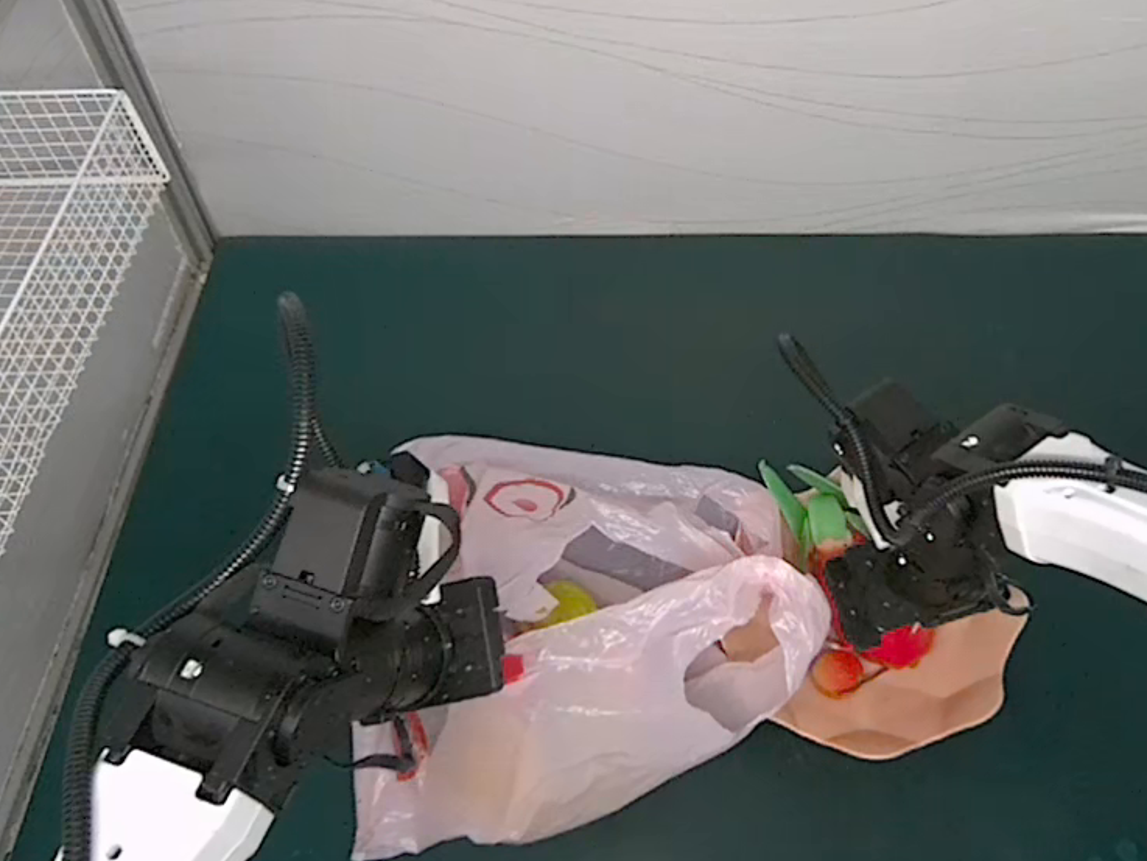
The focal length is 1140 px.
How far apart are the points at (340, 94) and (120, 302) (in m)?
0.430
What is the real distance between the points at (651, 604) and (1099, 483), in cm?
28.1
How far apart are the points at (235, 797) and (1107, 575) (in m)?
0.427
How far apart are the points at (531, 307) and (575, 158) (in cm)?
16.5
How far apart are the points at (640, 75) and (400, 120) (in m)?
0.253
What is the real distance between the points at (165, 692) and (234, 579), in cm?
7.3
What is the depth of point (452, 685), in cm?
64.5
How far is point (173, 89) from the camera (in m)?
1.121
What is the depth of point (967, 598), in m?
0.810
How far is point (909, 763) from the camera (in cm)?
82.3
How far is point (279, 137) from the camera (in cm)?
116.1
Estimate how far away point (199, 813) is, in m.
0.454
